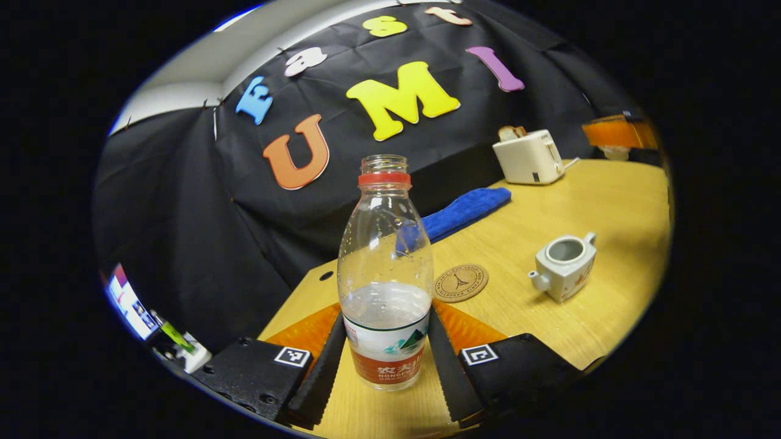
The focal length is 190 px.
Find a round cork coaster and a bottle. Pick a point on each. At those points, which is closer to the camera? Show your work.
Round cork coaster: pixel (462, 282), depth ≈ 26.9 cm
Bottle: pixel (386, 264), depth ≈ 9.4 cm
Comparison: 9.4 < 26.9
Answer: bottle
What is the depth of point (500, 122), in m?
0.533
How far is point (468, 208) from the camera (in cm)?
48.3
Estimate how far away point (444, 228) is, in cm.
46.0
